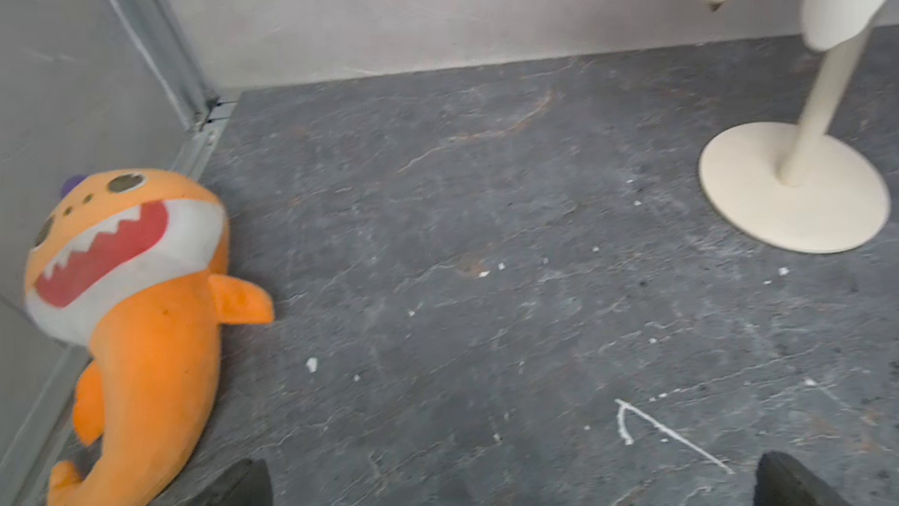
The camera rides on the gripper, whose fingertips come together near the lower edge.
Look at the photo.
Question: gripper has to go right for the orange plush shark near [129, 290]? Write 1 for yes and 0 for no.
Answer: 0

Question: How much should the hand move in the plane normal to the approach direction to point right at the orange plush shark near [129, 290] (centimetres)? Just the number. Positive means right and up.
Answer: -22.5, -8.4

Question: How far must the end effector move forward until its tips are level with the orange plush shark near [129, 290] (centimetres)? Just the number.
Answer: 18.0

